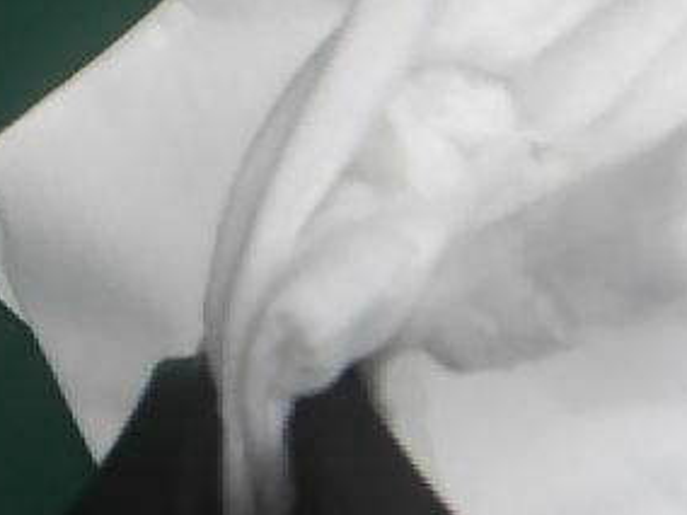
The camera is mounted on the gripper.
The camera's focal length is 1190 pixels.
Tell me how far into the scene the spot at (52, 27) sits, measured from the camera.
I'd estimate 11.9 inches.
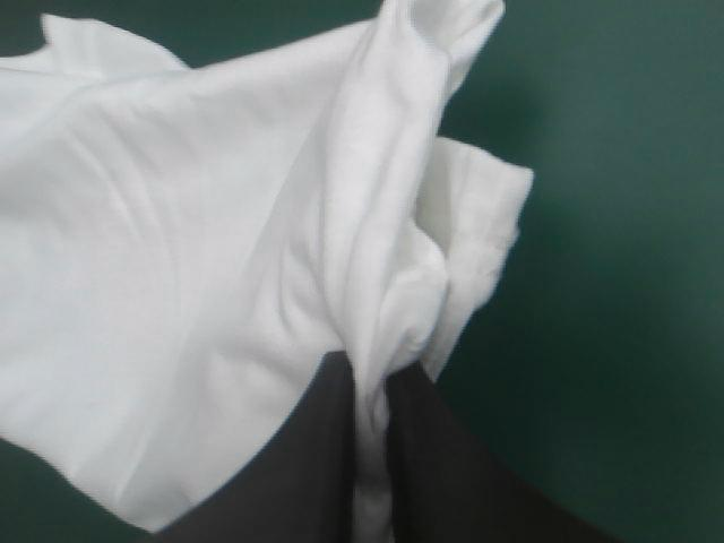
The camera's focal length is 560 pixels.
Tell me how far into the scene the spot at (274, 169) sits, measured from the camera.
I'd estimate 7.7 inches.
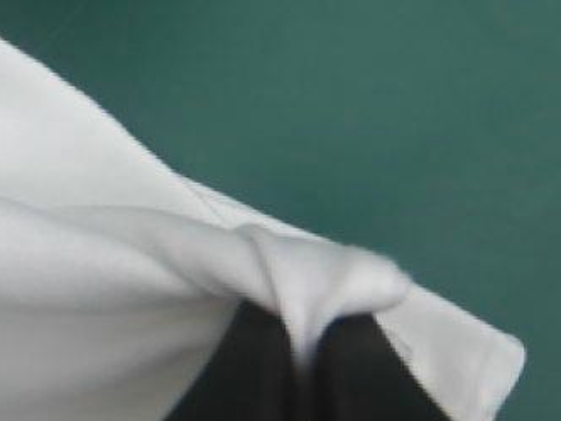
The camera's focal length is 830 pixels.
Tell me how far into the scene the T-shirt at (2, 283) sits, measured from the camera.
I'd estimate 6.3 inches.
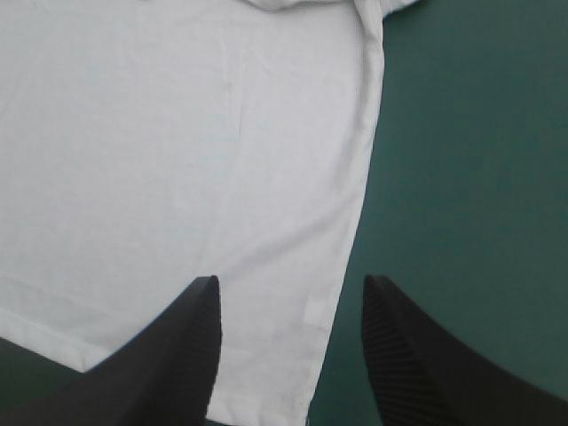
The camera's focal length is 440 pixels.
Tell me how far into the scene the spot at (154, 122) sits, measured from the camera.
I'd estimate 17.1 inches.
